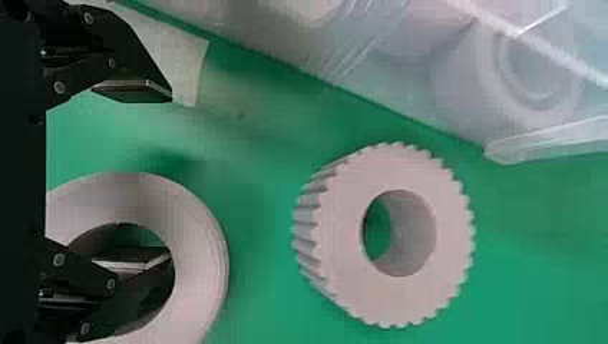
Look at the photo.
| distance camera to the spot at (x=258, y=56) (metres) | 0.224 |
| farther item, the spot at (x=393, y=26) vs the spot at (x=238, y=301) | spot at (x=238, y=301) |
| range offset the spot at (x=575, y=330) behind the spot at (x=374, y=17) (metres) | 0.123 |
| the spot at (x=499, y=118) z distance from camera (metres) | 0.204 |
